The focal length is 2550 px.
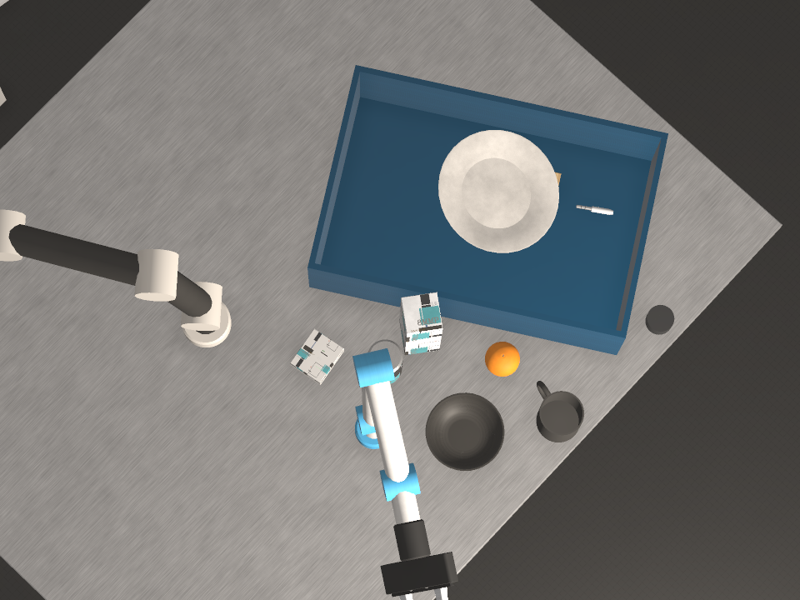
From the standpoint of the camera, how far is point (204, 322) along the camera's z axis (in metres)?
4.656

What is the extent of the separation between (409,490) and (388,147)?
826 mm

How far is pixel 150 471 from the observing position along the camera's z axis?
4797 mm

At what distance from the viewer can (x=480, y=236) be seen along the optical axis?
4.811 meters

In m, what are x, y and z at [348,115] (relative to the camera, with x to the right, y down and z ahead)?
(-0.096, -0.345, 4.769)

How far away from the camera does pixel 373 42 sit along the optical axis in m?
4.976

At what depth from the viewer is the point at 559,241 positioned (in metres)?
4.897

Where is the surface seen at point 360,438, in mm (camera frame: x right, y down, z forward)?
(-74, 260, 4781)

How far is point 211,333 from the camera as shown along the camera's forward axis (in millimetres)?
4817

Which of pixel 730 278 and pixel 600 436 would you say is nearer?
pixel 730 278

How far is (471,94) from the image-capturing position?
4781mm

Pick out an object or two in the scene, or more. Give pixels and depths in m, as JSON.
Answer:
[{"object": "mug", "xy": [558, 414], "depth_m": 4.827}, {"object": "plate", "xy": [498, 191], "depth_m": 4.846}]

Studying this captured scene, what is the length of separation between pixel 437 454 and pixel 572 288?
418mm

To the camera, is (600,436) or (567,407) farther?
(600,436)

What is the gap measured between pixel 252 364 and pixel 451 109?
61.9cm

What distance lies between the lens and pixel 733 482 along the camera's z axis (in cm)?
560.6

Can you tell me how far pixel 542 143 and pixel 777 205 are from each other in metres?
0.988

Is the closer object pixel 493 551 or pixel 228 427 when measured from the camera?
pixel 228 427
